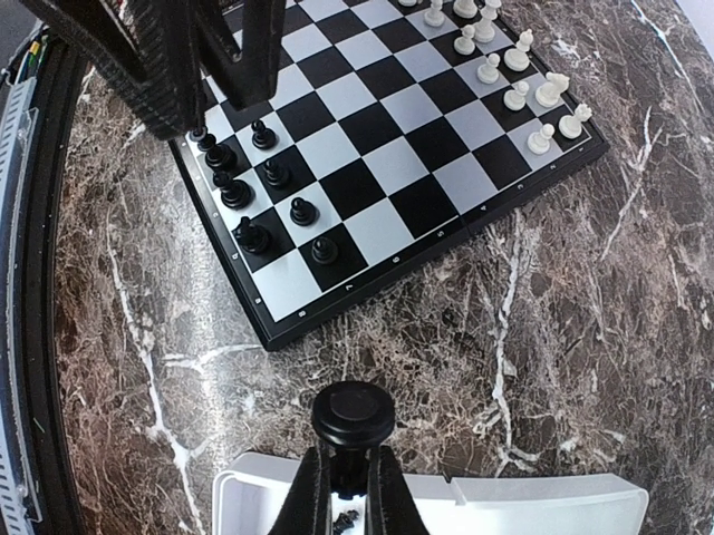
What's the camera depth reading for point (596,204)? Point (596,204) has a depth from the camera of 23.9 centimetres.
Determine the distance from point (427,198) to point (614,201). Point (427,198) and point (614,201) sit about 15.4 centimetres from each other.
Point (191,47) or point (614,201): which one is farther away from the camera? Given point (191,47) and point (614,201), the farther one from the lens is point (614,201).
Point (427,198): less than 10 centimetres from camera? (Y/N) N
does point (326,380) exceed 14 centimetres in distance from the camera
(Y/N) Y
